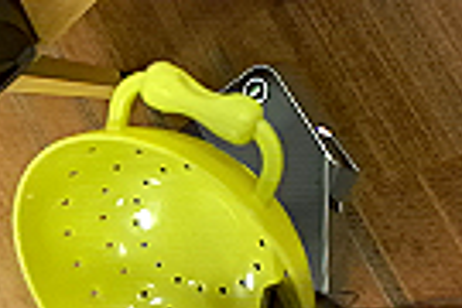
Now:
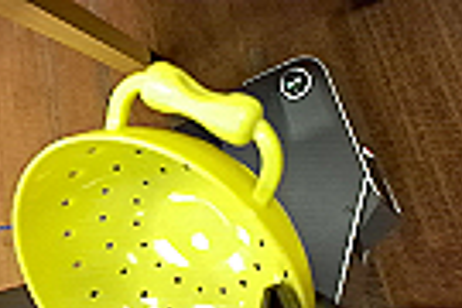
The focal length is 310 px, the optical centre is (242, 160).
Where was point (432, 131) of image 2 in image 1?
[374, 90]
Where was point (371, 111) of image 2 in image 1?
[323, 84]
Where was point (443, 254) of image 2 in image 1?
[401, 184]
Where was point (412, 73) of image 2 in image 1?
[348, 44]
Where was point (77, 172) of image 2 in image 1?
moved
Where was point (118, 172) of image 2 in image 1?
moved
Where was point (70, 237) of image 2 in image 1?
moved
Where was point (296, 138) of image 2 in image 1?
hidden
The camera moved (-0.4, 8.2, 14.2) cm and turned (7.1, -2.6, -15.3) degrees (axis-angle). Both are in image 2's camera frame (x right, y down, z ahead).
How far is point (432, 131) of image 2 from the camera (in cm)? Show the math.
In image 1: (374, 90)
Lens distortion: small
Without the rotation = (374, 90) rotated by (-7.1, 2.6, 15.3) degrees = (398, 167)
Shift in y = 167 − 131 = 36 px
Pixels from centre = 167 − 160 = 7 px
Depth = (focal length × move down − pixels from centre × move ahead) ÷ shift = (310 × 8.2 − 7 × 14.2) ÷ 36 = (2542 − 99.4) ÷ 36 = 2442.6 ÷ 36 = 67.8 cm
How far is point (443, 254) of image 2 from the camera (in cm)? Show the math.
In image 1: (401, 184)
Lens distortion: small
Without the rotation = (401, 184) rotated by (-7.1, 2.6, 15.3) degrees = (406, 269)
Shift in x = 406 − 443 = -37 px
Pixels from centre = 406 − 242 = 164 px
Depth = (focal length × move right − pixels from centre × move ahead) ÷ shift = (310 × (-0.4) − 164 × 14.2) ÷ (-37) = (-124 − 2328.8) ÷ (-37) = -2452.8 ÷ (-37) = 66.3 cm
